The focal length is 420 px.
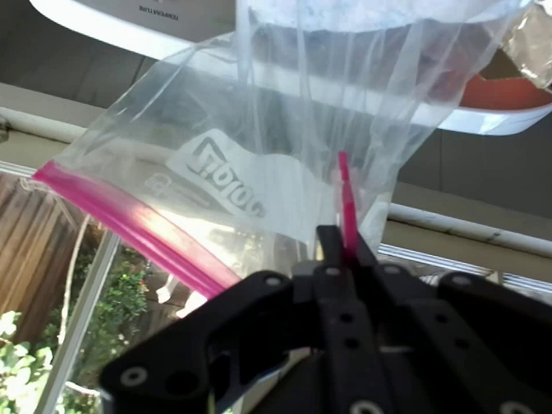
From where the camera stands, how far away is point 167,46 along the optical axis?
45.8 cm

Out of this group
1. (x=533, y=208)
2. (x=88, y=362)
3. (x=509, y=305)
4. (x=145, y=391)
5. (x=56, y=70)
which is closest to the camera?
(x=145, y=391)

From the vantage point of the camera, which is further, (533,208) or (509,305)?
(533,208)

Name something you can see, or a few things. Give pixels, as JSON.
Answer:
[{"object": "clear plastic bag", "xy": [283, 133]}]

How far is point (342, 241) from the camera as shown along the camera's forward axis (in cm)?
15.5

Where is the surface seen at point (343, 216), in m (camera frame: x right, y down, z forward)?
(0.025, 0.003, 0.156)

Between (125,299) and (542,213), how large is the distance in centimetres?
72.5

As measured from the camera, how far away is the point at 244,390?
11.1 cm

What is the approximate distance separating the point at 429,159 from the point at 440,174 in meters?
0.034

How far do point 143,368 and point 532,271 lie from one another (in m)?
0.779

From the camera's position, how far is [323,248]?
147 mm

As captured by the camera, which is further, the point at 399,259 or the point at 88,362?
the point at 399,259

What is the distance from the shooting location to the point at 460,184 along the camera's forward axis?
0.766 meters

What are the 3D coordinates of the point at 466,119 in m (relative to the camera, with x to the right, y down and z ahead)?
(0.216, -0.099, 0.490)

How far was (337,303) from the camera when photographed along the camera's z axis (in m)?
0.104

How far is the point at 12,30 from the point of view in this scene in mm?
683

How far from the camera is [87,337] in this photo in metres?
0.582

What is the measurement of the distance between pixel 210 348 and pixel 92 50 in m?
0.744
